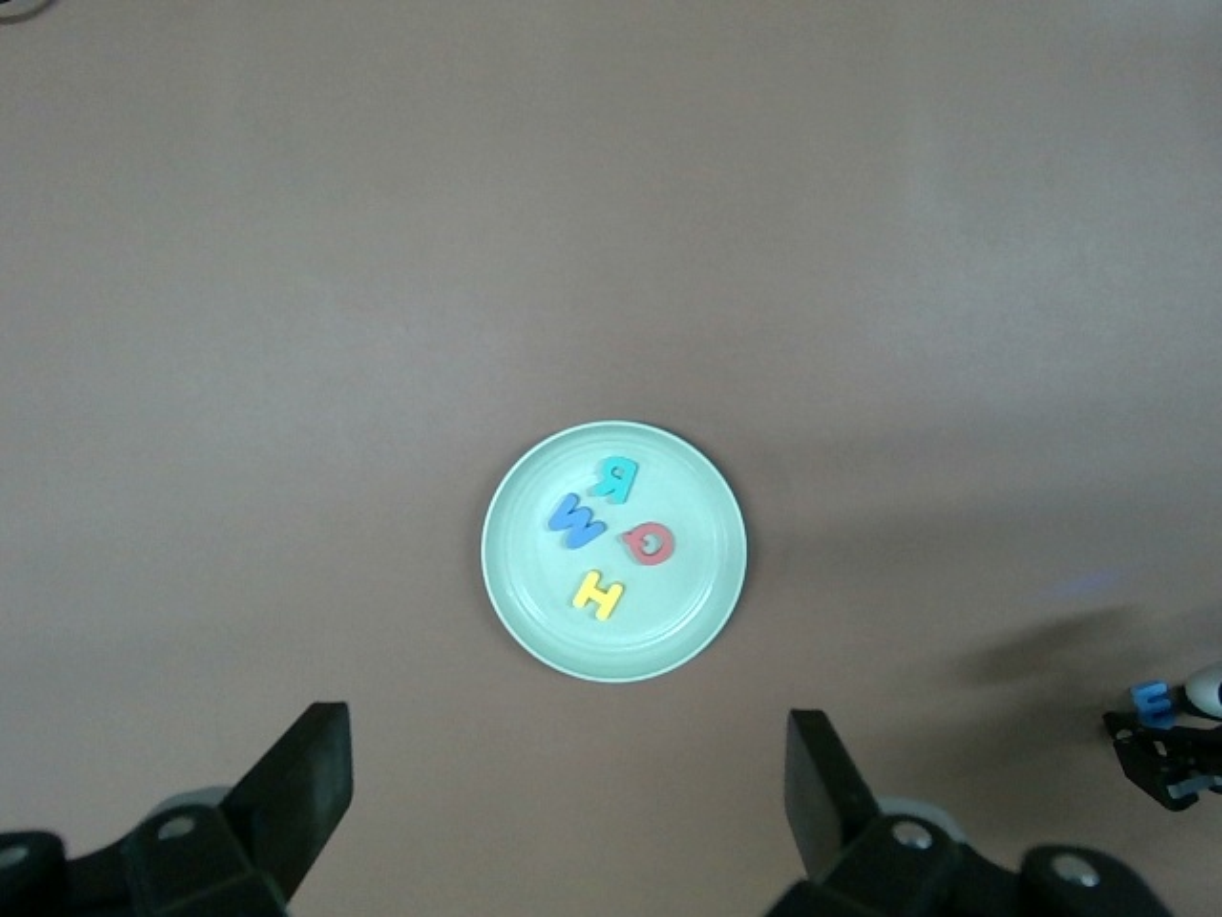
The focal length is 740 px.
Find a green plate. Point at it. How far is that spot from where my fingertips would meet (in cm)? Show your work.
Where the fingertips would meet: at (570, 746), depth ≈ 16.4 cm
Green plate: at (558, 526), depth ≈ 57.6 cm
Ahead = object depth - fingertip depth = 57.6 - 16.4 = 41.2 cm
Right of the fingertips ≈ -3.5 cm
Down from the fingertips ≈ -1.6 cm
Distance = √(ahead² + right² + down²) = √(41.2² + (-3.5)² + (-1.6)²) = 41.4 cm
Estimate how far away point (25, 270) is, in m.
0.571
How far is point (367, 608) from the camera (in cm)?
59.3
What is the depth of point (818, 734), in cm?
13.6
